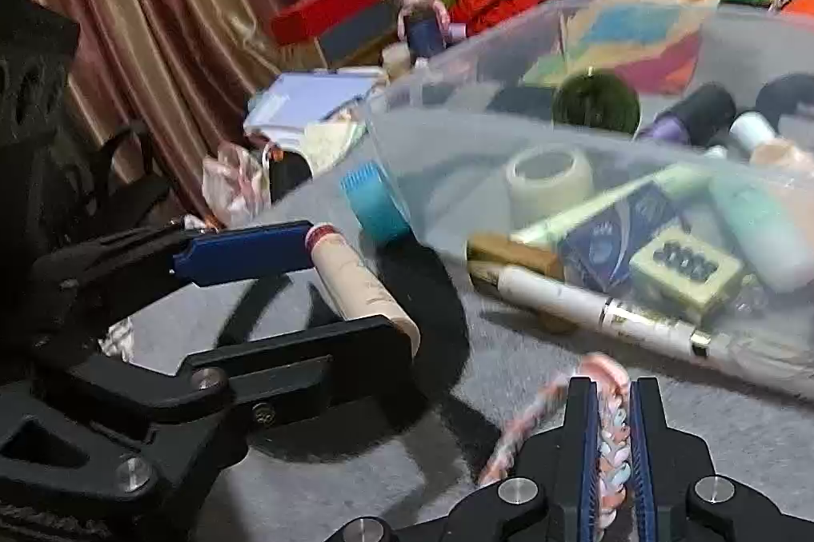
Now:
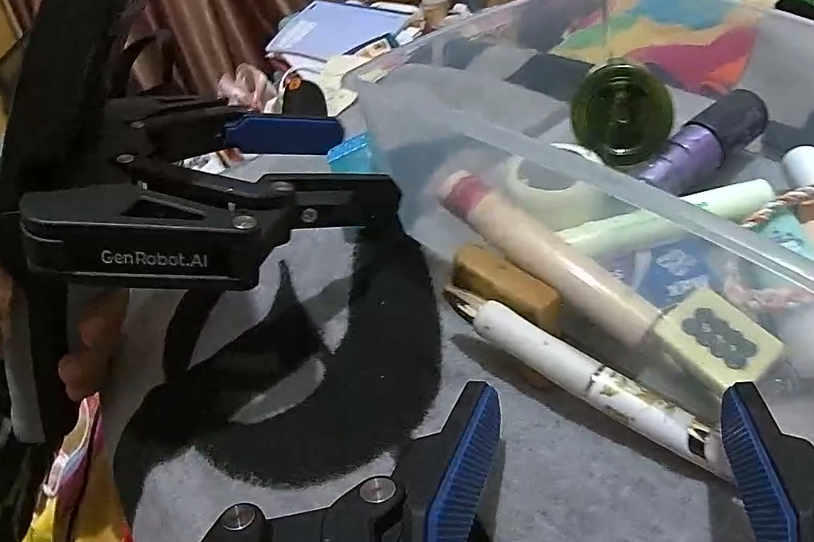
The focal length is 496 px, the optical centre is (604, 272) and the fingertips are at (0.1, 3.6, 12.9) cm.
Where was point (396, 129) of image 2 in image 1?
[400, 158]
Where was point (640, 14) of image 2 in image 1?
[593, 39]
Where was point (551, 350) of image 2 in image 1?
[566, 295]
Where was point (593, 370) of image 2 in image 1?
[603, 304]
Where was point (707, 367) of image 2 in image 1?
[678, 285]
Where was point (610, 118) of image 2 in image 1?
[585, 118]
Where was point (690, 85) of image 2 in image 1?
[648, 91]
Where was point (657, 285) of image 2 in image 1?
[640, 234]
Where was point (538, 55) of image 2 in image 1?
[507, 88]
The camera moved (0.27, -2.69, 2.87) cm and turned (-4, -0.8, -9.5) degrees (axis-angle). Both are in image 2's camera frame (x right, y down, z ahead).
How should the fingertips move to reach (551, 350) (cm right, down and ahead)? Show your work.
Match in image 1: (566, 295)
Lens distortion: small
With the camera's turn undone = (566, 295) rotated by (4, 0.8, 9.5) degrees = (573, 255)
Parallax in y = 255 - 350 = -95 px
Pixels from centre = 255 - 272 = -17 px
Depth = (focal length * move down - pixels from centre * move ahead) / parallax = (496 * (-2.69) - (-17) * 2.87) / (-95) = (-1334.24 - (-48.79)) / (-95) = -1285.45 / (-95) = 13.5 cm
Right of the camera = (x - centre x) * depth / focal length = (551 - 604) * 13.5 / 496 = -1.4 cm
Down from the camera = (y - centre y) * depth / focal length = (350 - 272) * 13.5 / 496 = 2.1 cm
From the fingertips = (right, down, depth) - fingertips = (-1.4, 2.1, 13.5) - (0.1, 3.6, 12.9) = (-1.5, -1.5, 0.6) cm
Between the fingers? maybe
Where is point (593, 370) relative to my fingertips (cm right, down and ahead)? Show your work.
Match in image 1: (603, 304)
Lens distortion: small
With the camera's turn undone = (603, 304) rotated by (4, 0.8, 9.5) degrees = (607, 269)
Parallax in y = 269 - 370 = -101 px
Pixels from centre = 269 - 272 = -3 px
Depth = (focal length * move down - pixels from centre * move ahead) / parallax = (496 * (-2.69) - (-3) * 2.87) / (-101) = (-1334.24 - (-8.61)) / (-101) = -1325.63 / (-101) = 13.1 cm
Right of the camera = (x - centre x) * depth / focal length = (593 - 604) * 13.1 / 496 = -0.3 cm
Down from the camera = (y - centre y) * depth / focal length = (370 - 272) * 13.1 / 496 = 2.6 cm
From the fingertips = (right, down, depth) - fingertips = (-0.3, 2.6, 13.1) - (0.1, 3.6, 12.9) = (-0.4, -1.0, 0.2) cm
Between the fingers? yes
